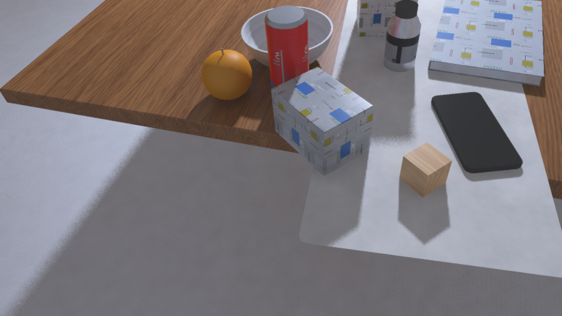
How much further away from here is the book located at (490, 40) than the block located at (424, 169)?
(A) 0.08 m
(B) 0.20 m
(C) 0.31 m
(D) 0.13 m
B

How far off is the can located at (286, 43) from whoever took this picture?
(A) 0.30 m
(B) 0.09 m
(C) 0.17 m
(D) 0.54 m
D

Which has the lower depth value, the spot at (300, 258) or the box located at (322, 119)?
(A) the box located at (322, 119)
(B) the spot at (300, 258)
A

